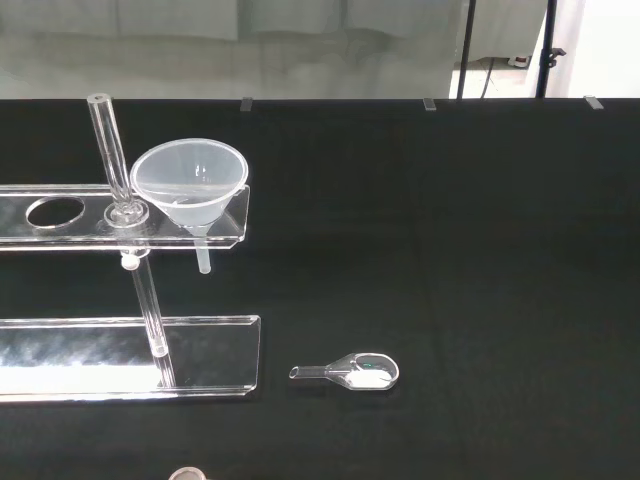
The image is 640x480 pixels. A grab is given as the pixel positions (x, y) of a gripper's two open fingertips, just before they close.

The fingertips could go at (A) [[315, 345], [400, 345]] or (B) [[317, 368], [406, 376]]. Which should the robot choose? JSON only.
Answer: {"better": "B", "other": "misses"}

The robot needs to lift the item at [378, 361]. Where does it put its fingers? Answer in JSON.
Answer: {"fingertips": [[320, 368], [404, 375]]}

